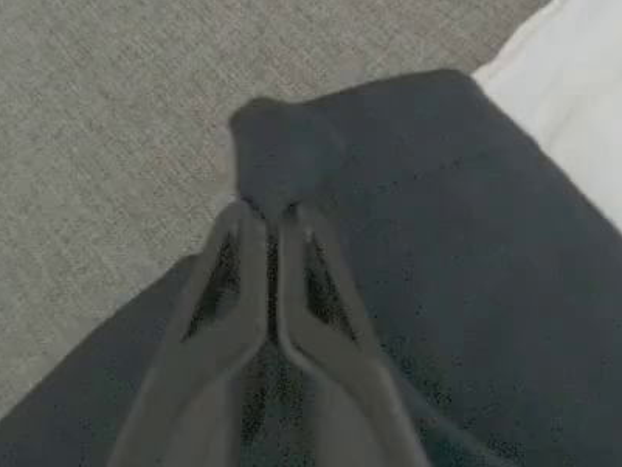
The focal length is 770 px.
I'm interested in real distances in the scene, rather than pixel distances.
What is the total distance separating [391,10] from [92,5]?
0.082 metres

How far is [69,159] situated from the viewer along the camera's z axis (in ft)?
0.614

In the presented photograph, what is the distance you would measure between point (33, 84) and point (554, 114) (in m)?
0.130

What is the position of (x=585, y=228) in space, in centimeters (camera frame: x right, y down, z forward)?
(5.1, -0.1, 14.8)

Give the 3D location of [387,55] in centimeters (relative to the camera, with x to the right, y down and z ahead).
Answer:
(1.8, -4.2, 18.0)

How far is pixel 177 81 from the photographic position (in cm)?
18.8

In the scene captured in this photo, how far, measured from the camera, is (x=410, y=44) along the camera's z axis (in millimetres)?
180

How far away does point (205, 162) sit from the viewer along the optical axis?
17.9cm

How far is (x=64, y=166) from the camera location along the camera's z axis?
18.6 cm

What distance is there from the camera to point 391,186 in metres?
0.153

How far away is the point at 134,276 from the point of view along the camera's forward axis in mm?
172

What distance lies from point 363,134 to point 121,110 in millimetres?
67

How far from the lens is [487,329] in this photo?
14.3 centimetres

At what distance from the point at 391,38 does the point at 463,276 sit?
0.216 feet

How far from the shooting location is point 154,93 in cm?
18.9

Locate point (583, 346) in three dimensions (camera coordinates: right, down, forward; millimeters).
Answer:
(47, 19, 141)
